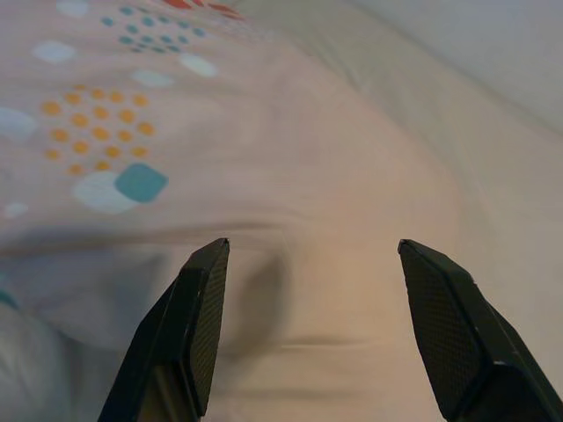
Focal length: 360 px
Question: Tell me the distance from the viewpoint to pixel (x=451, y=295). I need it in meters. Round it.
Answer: 0.08 meters

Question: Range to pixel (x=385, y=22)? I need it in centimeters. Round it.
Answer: 78 centimeters

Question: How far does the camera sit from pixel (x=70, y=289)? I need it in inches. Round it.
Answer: 8 inches

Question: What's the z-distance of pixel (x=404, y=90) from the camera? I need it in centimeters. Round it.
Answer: 62 centimeters

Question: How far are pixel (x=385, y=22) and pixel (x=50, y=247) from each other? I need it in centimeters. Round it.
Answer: 82 centimeters

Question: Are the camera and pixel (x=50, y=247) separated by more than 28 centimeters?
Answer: Nope

